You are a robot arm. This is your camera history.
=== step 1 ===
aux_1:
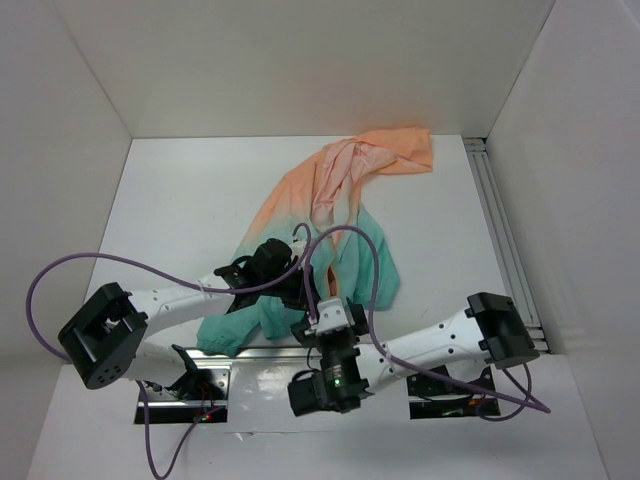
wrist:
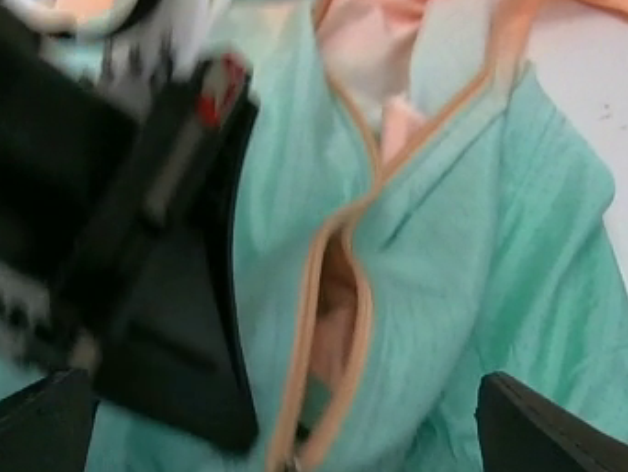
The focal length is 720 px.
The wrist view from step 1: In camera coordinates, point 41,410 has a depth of 4.8 inches.
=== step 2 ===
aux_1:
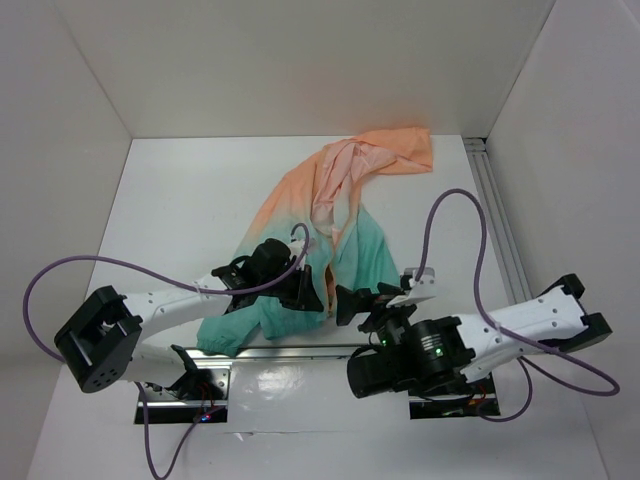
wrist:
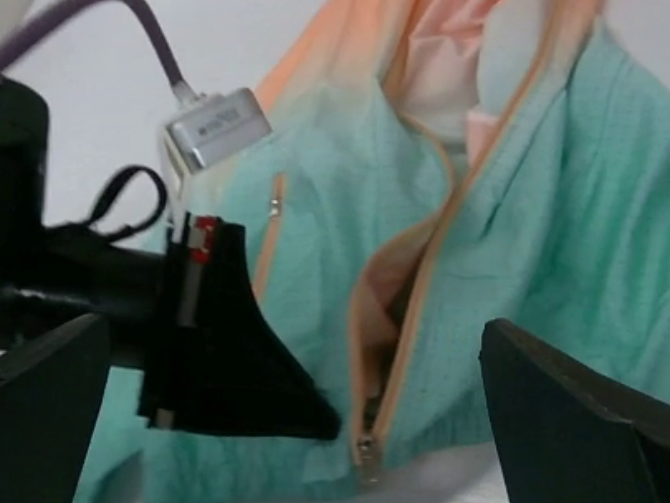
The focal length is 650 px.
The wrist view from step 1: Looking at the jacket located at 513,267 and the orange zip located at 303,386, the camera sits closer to the orange zip.
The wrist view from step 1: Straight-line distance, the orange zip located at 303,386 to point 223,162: 3.8 inches.
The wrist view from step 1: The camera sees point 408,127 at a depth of 17.1 inches.
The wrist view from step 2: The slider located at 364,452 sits 12.8 inches from the camera.
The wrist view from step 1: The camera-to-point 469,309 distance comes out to 12.7 inches.
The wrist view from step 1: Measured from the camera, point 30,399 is 4.8 inches away.
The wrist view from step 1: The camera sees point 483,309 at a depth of 15.7 inches.
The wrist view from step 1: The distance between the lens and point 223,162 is 8.5 inches.
